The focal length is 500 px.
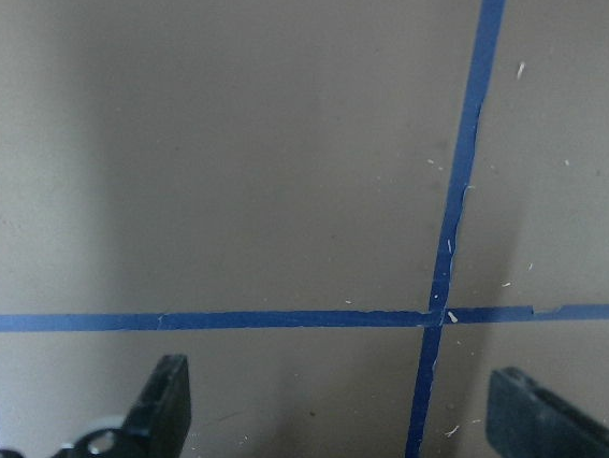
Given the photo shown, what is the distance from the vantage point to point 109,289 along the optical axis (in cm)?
24.1

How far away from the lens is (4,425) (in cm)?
26.7

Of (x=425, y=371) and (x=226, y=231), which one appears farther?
(x=425, y=371)

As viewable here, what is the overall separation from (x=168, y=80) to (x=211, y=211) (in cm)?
5.9

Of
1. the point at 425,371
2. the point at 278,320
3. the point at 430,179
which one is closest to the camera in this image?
the point at 430,179

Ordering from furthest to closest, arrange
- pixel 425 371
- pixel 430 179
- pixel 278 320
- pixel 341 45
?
pixel 425 371
pixel 278 320
pixel 430 179
pixel 341 45

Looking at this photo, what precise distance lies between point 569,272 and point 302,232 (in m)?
0.142

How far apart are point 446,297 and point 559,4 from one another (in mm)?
142

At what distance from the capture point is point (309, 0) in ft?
0.652

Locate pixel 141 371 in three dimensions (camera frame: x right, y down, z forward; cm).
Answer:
(-8.5, 7.4, 26.1)

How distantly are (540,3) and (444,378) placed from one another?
7.59 inches

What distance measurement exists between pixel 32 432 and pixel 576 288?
30.3cm

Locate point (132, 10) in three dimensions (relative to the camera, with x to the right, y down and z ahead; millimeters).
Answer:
(-66, -84, 194)

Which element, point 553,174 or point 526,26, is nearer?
point 526,26

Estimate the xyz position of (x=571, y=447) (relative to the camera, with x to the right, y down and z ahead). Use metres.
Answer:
(0.052, 0.043, 0.097)

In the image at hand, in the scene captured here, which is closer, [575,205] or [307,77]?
[307,77]

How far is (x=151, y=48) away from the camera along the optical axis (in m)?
0.201

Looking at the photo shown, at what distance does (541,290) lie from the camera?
264 mm

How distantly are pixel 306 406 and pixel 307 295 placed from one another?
7.3 centimetres

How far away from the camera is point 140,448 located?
0.101 meters

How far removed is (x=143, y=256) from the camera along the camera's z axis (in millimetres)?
235

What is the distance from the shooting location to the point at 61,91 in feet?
0.669

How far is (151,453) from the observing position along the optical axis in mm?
107
